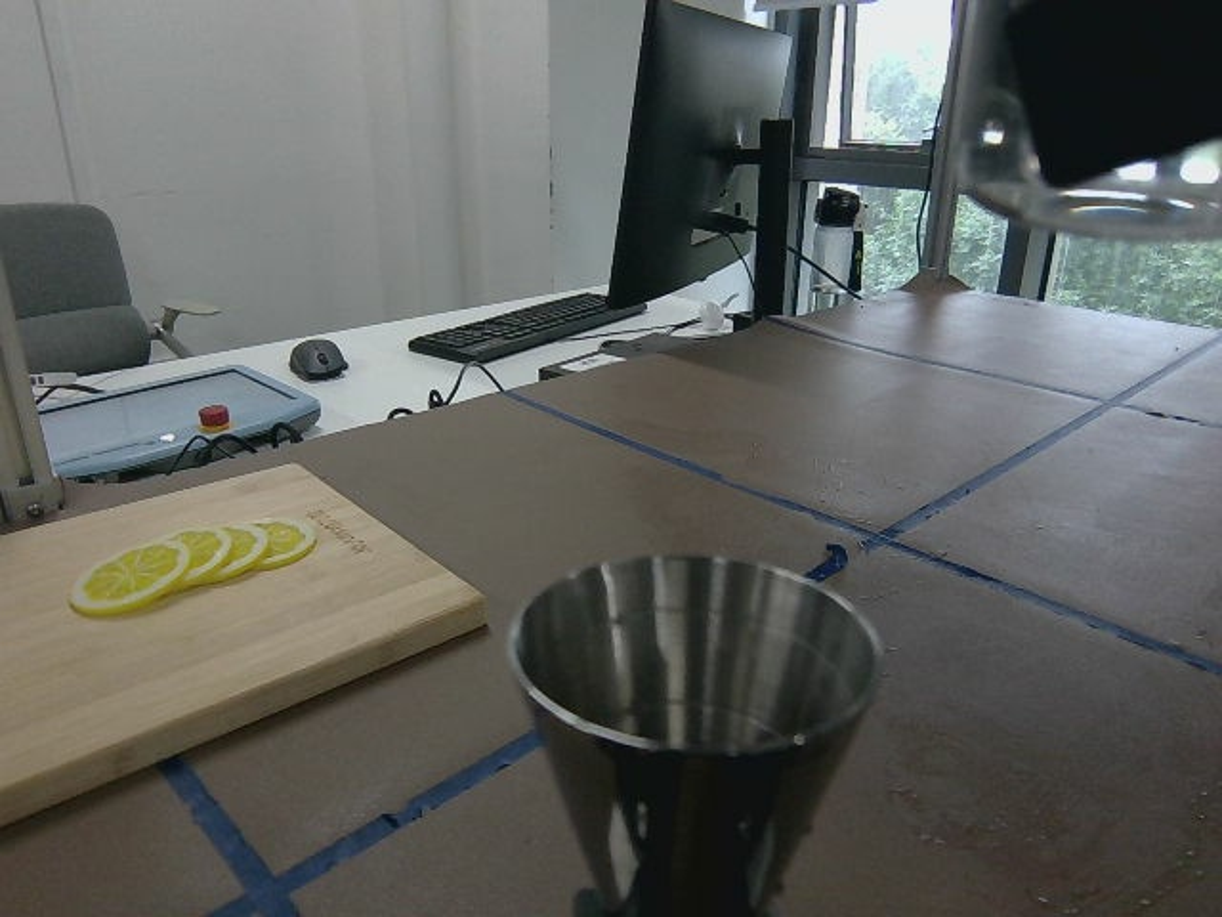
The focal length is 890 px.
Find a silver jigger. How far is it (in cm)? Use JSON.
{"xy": [652, 755], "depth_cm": 16.7}
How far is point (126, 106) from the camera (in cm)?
222.0
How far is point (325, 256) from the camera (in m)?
2.708
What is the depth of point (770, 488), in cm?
63.2
